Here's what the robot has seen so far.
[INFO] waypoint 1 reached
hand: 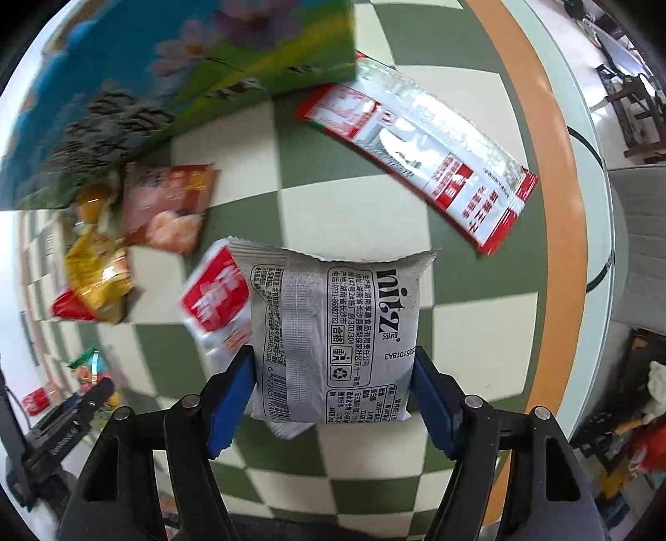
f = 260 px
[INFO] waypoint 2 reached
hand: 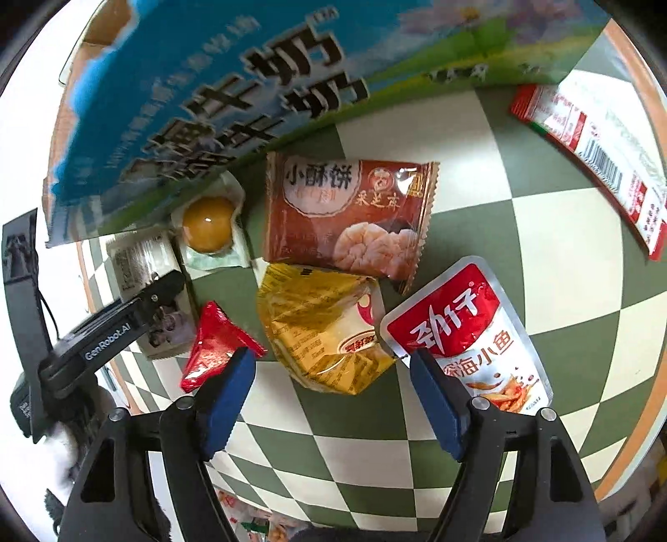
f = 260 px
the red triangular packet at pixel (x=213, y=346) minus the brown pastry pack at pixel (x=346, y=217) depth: 47 mm
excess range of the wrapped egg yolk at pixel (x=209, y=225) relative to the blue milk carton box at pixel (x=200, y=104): 85 mm
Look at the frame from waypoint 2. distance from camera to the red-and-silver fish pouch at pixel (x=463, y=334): 125 mm
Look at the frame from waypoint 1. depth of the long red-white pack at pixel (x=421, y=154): 133 mm
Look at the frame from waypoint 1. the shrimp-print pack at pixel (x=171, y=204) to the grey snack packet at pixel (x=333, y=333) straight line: 154 mm
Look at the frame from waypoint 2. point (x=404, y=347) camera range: 140 mm
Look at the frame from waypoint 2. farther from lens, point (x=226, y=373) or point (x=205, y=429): point (x=226, y=373)
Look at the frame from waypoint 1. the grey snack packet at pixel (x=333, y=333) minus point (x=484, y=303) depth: -55 mm
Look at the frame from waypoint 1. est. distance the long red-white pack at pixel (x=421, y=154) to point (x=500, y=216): 64 mm
